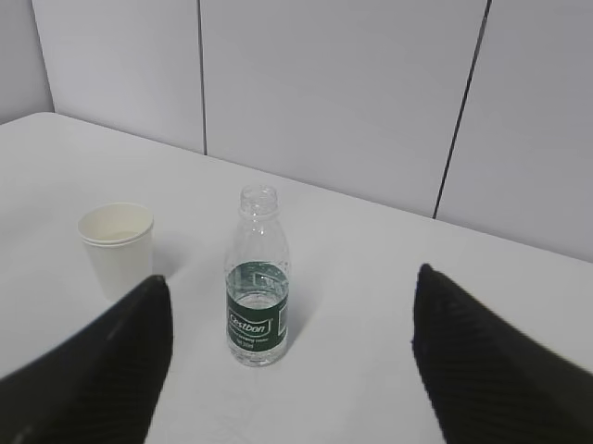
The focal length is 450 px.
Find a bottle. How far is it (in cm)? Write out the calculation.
Location: (258, 277)
Opposite edges: (225, 276), (289, 276)
Apparent span = 289 − 225 = 64 px
Real span ≈ 5.6 cm
Depth = focal length × real span / apparent span = 450 × 5.6 / 64 = 39.4 cm
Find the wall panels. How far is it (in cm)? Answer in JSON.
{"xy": [333, 92], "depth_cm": 67.0}
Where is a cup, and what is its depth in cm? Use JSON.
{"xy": [117, 246], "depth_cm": 45.7}
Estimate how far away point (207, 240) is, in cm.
61.0
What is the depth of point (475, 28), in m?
0.55
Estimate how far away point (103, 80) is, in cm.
88.3
